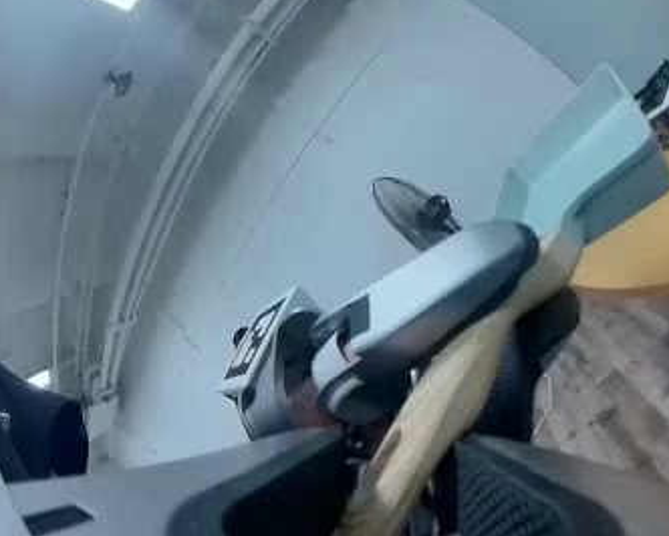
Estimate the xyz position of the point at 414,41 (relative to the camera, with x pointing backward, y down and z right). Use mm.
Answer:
(-1791, -1578, 480)

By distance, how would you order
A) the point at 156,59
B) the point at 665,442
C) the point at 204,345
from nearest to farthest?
the point at 665,442 → the point at 156,59 → the point at 204,345

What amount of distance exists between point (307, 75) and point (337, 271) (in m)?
1.544

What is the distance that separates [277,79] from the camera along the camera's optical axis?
89.89 inches

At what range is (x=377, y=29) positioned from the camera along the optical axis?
6.218 ft

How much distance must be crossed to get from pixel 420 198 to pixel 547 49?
1224mm

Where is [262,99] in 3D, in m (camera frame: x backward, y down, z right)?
(-2.358, -1.358, -0.618)

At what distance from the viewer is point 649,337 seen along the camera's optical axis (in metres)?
0.808

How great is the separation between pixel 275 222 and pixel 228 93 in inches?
40.73

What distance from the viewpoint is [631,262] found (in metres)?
0.303

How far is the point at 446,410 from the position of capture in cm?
8.9

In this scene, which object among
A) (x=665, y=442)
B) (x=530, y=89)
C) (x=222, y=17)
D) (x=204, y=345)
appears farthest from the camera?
(x=204, y=345)

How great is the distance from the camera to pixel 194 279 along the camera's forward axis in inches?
118.36

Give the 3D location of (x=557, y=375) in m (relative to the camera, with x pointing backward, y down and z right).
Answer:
(-1.200, 0.542, 1.084)

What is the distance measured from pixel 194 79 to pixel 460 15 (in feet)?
6.104

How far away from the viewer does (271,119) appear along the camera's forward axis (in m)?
2.375

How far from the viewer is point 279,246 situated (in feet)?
8.361

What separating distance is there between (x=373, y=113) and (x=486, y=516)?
7.543 feet

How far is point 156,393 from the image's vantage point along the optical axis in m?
3.691

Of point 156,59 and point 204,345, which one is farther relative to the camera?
point 204,345

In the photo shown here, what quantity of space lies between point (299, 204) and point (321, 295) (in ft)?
2.412

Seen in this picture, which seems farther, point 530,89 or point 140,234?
point 140,234

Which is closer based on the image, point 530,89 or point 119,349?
point 530,89
